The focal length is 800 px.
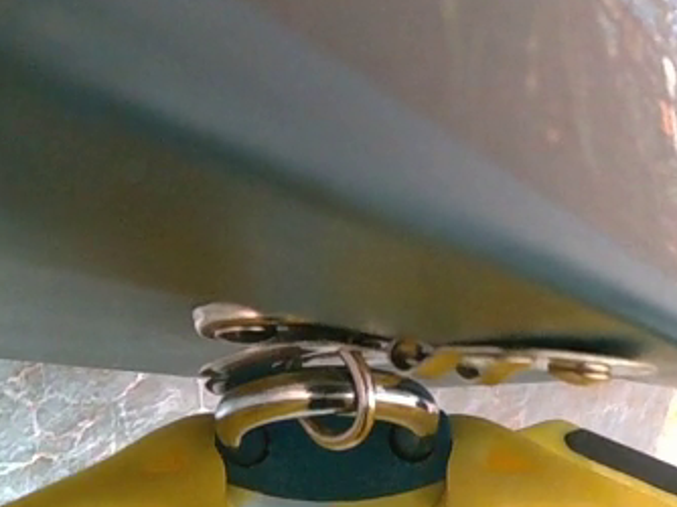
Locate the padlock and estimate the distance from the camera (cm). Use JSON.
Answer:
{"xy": [296, 463], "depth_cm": 8.3}

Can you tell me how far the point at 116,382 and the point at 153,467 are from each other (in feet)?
0.326

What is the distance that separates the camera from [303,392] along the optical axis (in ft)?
0.253

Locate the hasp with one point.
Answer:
[499, 357]

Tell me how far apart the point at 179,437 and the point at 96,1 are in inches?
2.60

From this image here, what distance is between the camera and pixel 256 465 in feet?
0.271

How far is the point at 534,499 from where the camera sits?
75mm

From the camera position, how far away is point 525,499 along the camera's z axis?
7.5cm

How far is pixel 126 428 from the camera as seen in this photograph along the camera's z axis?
0.182 m

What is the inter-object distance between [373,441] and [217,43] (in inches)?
2.34

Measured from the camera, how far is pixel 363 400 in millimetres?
78

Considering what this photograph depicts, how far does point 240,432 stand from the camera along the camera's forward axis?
0.260 feet

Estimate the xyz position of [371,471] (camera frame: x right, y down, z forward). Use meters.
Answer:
(0.003, 0.022, 0.084)

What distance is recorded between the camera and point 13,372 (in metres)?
0.154

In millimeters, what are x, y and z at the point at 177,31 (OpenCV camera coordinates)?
(-7, -9, 32)
